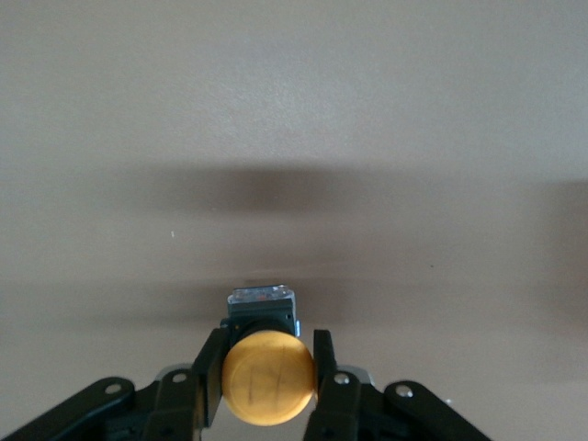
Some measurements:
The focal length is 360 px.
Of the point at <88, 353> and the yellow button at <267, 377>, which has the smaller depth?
the yellow button at <267, 377>

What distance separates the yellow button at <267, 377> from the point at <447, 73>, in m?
around 0.195 m

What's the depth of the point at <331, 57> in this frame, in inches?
around 8.2 in

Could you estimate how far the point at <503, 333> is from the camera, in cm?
around 24.6 cm

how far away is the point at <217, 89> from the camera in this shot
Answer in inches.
around 8.3 in

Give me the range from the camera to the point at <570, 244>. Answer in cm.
around 23.5 cm

